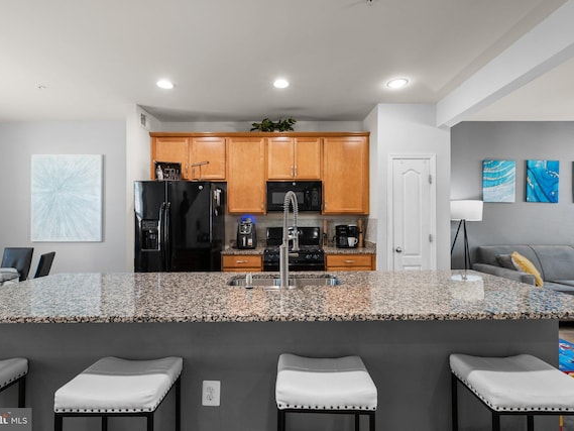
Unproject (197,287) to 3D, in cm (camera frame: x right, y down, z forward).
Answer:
(-48, 38, 184)

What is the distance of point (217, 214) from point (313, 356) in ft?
8.24

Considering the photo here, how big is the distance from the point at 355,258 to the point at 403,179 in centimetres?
102

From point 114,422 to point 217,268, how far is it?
2216mm

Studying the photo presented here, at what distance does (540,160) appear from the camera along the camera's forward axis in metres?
4.82

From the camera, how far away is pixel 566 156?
4858 millimetres

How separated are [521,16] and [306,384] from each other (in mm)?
2495

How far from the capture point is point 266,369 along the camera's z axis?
1.63 metres

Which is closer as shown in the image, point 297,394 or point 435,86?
point 297,394

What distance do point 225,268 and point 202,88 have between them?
191 centimetres

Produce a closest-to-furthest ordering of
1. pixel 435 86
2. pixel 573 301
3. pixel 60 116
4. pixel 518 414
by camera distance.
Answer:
pixel 518 414 → pixel 573 301 → pixel 435 86 → pixel 60 116

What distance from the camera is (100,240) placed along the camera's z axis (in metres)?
4.42

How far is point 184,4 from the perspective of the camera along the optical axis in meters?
2.04

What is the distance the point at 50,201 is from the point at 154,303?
3.90 meters

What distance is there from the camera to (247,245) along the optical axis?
4.10m

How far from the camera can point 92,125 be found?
445cm

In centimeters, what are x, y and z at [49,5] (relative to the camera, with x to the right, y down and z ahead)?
(-140, -124, 203)

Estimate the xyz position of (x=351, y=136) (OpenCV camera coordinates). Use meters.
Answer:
(0.77, -0.94, 4.16)

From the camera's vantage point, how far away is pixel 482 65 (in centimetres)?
287

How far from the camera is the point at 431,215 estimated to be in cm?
381

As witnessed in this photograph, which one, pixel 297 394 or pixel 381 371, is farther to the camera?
pixel 381 371

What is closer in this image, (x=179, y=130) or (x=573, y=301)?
(x=573, y=301)

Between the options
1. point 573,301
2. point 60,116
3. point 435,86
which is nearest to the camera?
point 573,301
